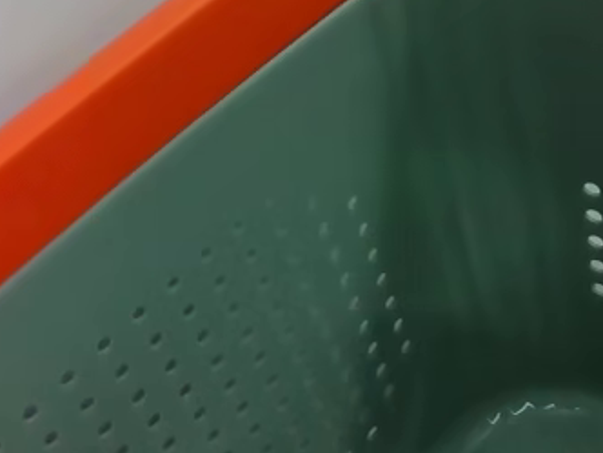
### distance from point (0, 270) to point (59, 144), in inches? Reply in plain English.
Point (0, 270) and point (59, 144) are 1.0 in apart.

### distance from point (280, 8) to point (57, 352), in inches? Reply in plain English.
Point (280, 8) and point (57, 352) are 3.3 in apart.

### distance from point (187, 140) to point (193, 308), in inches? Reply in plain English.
Point (187, 140) and point (193, 308) are 1.6 in apart.

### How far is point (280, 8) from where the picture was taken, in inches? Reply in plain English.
Point (280, 8) appears at a camera distance of 9.1 in.

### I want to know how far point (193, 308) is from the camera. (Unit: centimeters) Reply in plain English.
The camera sees point (193, 308) at a depth of 24.6 cm.

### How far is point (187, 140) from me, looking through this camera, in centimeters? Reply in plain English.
Seen from the camera, point (187, 140) lies at a depth of 22.6 cm.

